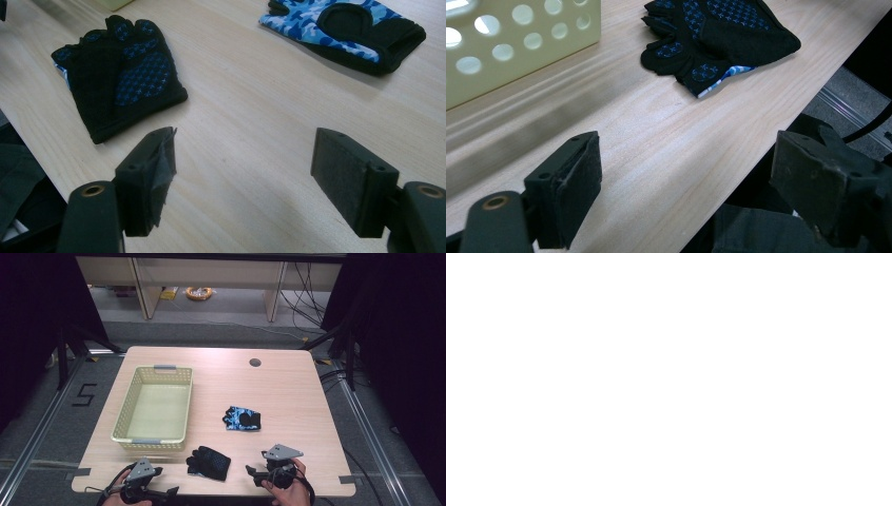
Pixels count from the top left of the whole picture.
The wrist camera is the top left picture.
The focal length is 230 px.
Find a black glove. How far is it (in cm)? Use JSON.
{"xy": [120, 74], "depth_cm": 17.5}
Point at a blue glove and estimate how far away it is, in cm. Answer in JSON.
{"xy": [347, 26], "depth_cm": 18.5}
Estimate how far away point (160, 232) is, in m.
0.126
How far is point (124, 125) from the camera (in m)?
0.152
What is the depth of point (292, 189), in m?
0.132
